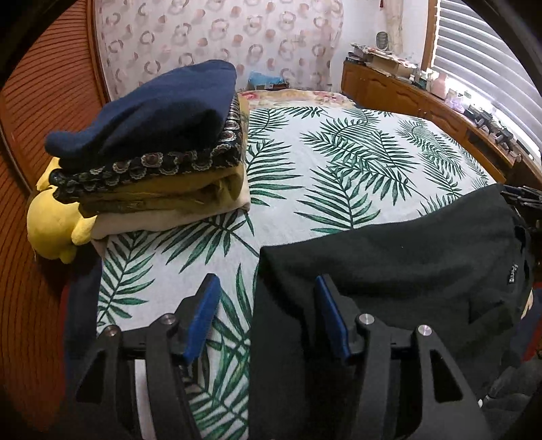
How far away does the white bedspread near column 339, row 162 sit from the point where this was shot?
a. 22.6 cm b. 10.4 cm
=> a. 22.6 cm
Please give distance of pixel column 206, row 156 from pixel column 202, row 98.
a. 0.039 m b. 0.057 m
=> a. 0.039 m
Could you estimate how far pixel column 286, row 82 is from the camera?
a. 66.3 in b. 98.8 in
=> a. 66.3 in
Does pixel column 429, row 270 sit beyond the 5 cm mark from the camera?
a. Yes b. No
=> a. Yes
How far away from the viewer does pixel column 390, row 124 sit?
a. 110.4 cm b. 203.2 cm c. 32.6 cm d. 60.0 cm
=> c. 32.6 cm
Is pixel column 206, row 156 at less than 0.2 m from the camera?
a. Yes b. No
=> a. Yes
